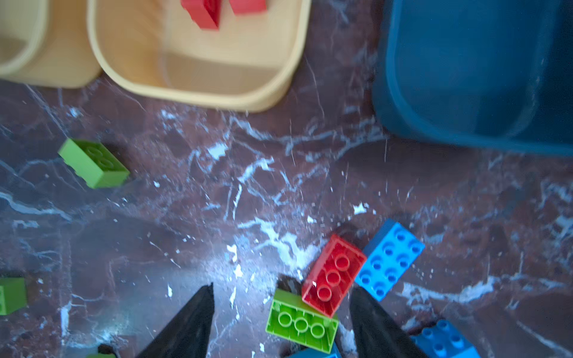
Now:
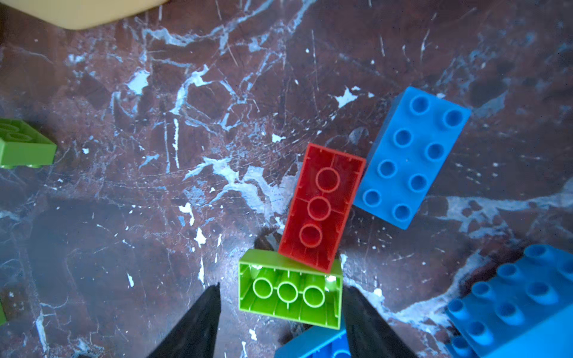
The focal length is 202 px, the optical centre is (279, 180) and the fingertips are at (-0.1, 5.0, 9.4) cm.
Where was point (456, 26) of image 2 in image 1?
[427, 190]
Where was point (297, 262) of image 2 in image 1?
[312, 308]
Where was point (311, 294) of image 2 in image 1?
[316, 329]
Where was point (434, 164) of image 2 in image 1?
[401, 270]
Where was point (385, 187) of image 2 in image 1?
[373, 275]
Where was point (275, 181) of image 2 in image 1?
[303, 246]
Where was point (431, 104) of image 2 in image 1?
[406, 239]
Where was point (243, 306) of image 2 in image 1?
[268, 329]
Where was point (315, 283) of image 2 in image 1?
[320, 322]
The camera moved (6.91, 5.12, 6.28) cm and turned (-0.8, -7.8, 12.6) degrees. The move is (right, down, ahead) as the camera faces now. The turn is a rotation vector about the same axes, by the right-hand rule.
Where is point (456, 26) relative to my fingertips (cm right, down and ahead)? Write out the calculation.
Match in image 1: (427, 190)
Lens distortion: small, but non-square pixels can throw off triangulation
Estimated depth ≈ 11.1 cm
Right of the camera ≈ 9.8 cm
Down from the camera ≈ -7.9 cm
From the fingertips = (right, down, depth) - fingertips = (9.8, -7.9, 11.1) - (-0.1, 5.0, 9.4) = (9.9, -12.9, 1.7) cm
Is that point where the fingertips would close? no
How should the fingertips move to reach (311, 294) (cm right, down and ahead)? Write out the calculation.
Match in image 1: (316, 329)
Lens distortion: small
Corrected for the turn = (316, 329) rotated by (0.8, 7.8, -12.6) degrees = (378, 316)
Shift in x = 378 - 311 = 67 px
Pixels from centre = 378 - 279 = 99 px
Depth = (focal length · move right - pixels from centre · move ahead) / shift = (202 · 6.91 - 99 · 6.28) / 67 = (1395.82 - 621.72) / 67 = 774.1 / 67 = 11.6 cm
Right of the camera ≈ 1.8 cm
Down from the camera ≈ 6.1 cm
From the fingertips = (right, down, depth) - fingertips = (1.8, 6.1, 11.6) - (-0.1, 5.0, 9.4) = (1.9, 1.1, 2.2) cm
Is that point where the fingertips would close? no
